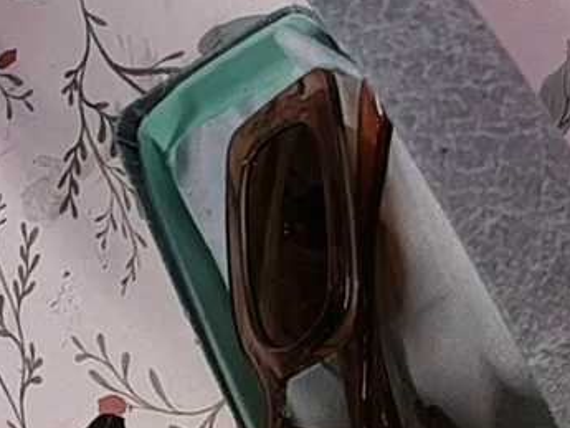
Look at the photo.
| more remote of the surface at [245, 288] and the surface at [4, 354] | The surface at [4, 354] |
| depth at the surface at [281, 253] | 12.1 centimeters |
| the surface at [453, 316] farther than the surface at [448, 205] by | 5.7 centimeters |
